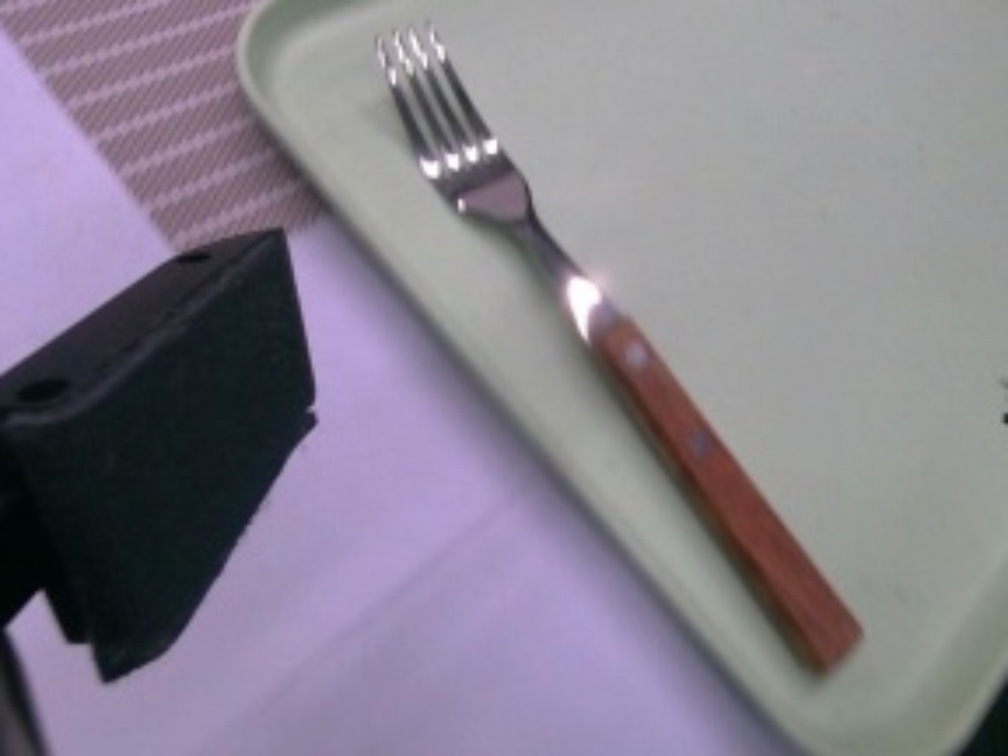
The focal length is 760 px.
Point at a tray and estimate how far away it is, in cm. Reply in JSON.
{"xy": [813, 103], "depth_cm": 27.2}
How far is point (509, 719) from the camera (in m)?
0.165
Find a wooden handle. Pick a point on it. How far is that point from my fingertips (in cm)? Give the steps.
Where the fingertips would meet: at (642, 303), depth ≈ 10.8 cm
Wooden handle: at (817, 624), depth ≈ 18.5 cm
Ahead = object depth - fingertip depth = 18.5 - 10.8 = 7.7 cm
Right of the fingertips ≈ 4.6 cm
Down from the fingertips ≈ 7.5 cm
Straight-line distance = √(ahead² + right² + down²) = √(7.7² + 4.6² + 7.5²) = 11.7 cm
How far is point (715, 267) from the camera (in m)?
0.229
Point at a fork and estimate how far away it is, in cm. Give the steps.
Location: (470, 173)
Edge pixels: (381, 35), (832, 667)
Size in the image = √((832 - 381)² + (667 - 35)²) = 776 px
Physical size ≈ 21.9 cm
Distance = focal length × physical size / size in the image = 760 × 21.9 / 776 = 21.4 cm
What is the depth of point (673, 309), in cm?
21.9
